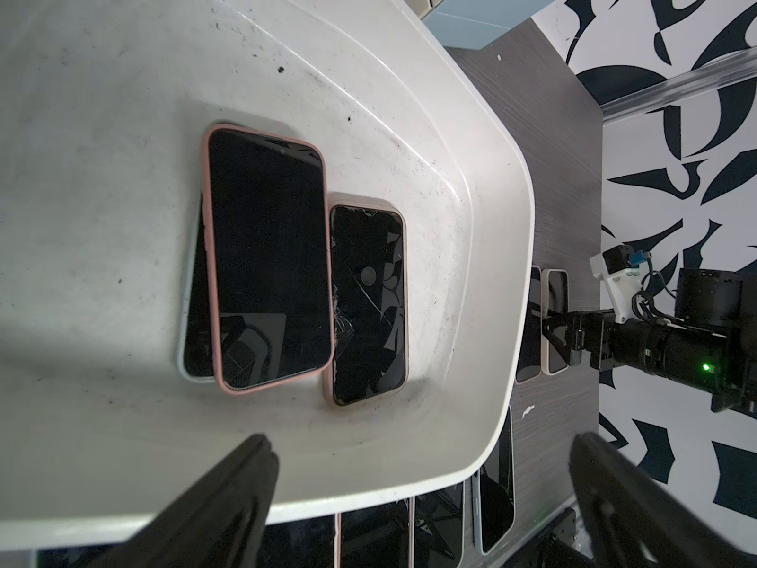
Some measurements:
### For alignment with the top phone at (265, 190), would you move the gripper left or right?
Left

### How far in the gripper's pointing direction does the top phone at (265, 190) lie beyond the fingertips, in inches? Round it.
About 5 inches

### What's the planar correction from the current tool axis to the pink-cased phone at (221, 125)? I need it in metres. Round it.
Left by 0.11 metres, up by 0.08 metres

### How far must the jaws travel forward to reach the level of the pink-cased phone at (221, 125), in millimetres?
About 138 millimetres

